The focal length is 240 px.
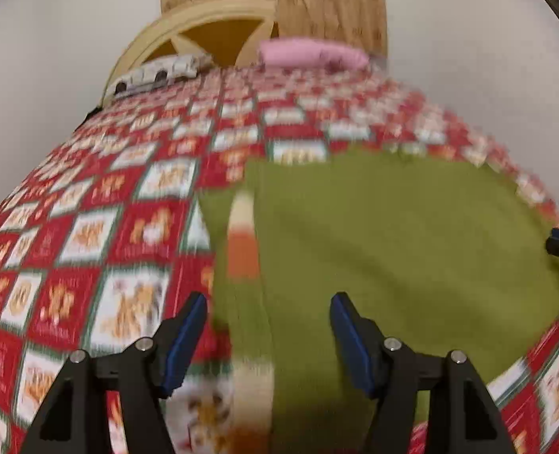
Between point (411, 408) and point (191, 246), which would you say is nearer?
point (411, 408)

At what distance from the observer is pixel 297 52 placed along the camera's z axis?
3.031ft

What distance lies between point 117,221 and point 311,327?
0.246m

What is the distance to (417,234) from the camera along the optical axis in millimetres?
184

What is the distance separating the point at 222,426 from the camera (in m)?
0.101

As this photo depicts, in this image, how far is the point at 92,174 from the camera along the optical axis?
0.330 meters

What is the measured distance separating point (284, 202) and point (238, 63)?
5.038 ft

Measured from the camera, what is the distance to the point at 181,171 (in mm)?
310

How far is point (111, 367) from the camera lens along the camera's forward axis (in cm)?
5.6

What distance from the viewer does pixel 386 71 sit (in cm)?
142.2

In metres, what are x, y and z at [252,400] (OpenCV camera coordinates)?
(-0.012, 0.089, 0.101)

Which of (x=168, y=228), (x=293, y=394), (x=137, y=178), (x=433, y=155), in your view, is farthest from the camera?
(x=433, y=155)

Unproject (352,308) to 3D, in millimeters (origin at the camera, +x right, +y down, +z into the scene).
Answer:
(32, 35, 98)

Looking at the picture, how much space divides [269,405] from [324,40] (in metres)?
1.742

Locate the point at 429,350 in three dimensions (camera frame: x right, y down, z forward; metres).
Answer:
(0.096, 0.076, 0.116)

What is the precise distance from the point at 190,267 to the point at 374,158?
255 mm

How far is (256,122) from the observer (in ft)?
1.411

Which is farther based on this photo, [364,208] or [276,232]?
[364,208]

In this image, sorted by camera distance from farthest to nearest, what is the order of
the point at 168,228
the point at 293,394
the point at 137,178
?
1. the point at 137,178
2. the point at 168,228
3. the point at 293,394

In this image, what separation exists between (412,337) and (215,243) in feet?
0.539

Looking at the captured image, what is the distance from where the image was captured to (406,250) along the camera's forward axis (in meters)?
0.170

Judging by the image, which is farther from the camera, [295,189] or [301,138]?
[301,138]

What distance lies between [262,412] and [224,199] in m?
0.191
